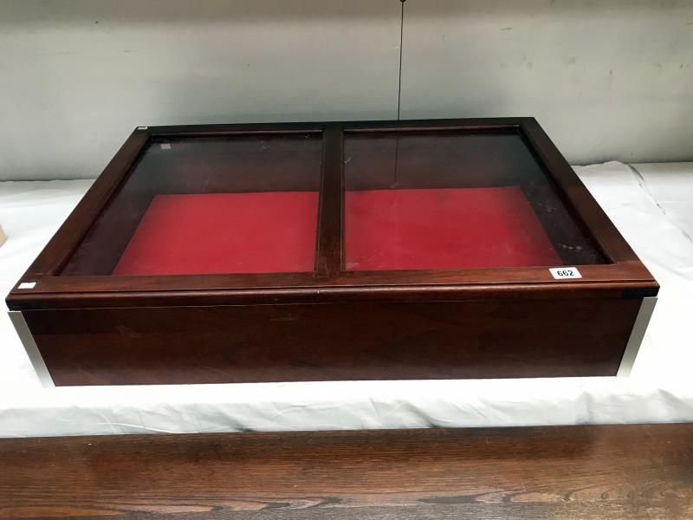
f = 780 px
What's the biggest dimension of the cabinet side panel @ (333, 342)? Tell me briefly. Around 74.1 cm, longest side.
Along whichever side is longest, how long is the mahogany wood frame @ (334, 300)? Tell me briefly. 80.2 cm end to end.
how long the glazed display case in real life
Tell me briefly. It's about 80.8 cm long.
